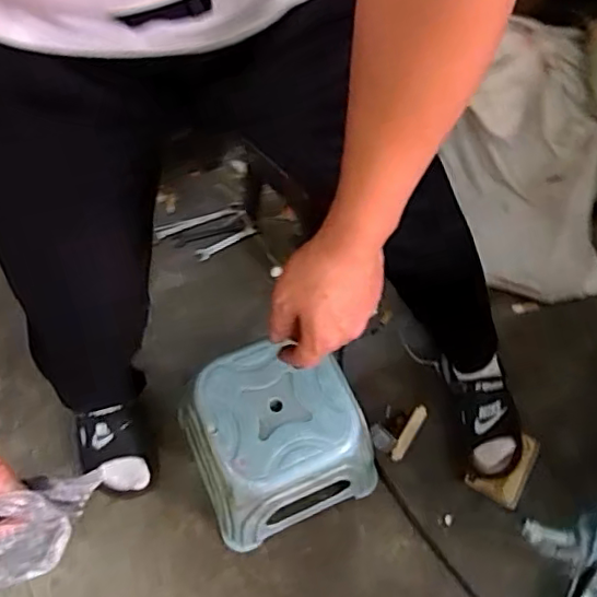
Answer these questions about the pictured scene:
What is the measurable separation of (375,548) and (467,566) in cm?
14.9

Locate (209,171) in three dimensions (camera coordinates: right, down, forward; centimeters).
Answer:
(-20.1, -28.7, 142.5)

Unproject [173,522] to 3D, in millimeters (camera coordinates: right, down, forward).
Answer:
(-209, 373, 1055)

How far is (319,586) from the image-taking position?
102.2 cm

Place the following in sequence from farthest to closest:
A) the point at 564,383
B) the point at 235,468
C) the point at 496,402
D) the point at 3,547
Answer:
the point at 564,383 → the point at 496,402 → the point at 235,468 → the point at 3,547

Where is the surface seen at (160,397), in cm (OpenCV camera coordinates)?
(-24.8, 17.7, 113.2)

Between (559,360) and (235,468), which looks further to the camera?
(559,360)

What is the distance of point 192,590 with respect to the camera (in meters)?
1.017

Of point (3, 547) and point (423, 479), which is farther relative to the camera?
point (423, 479)

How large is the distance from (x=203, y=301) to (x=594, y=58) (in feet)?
2.878

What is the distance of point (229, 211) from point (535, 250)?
0.645 m

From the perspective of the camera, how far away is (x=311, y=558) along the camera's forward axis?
1.041m

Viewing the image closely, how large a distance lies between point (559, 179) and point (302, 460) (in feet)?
2.581

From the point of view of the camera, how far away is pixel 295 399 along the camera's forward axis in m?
0.932

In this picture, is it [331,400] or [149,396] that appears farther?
[149,396]

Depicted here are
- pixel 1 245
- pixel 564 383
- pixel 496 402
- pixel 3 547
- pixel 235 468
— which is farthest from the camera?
pixel 564 383

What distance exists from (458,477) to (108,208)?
31.56 inches

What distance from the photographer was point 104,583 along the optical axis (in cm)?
102.0

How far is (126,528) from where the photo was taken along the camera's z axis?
1.051 metres

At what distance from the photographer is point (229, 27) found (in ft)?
1.480

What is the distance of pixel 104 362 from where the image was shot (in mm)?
675

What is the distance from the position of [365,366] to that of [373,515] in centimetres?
27.5

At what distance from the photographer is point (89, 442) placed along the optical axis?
3.489ft
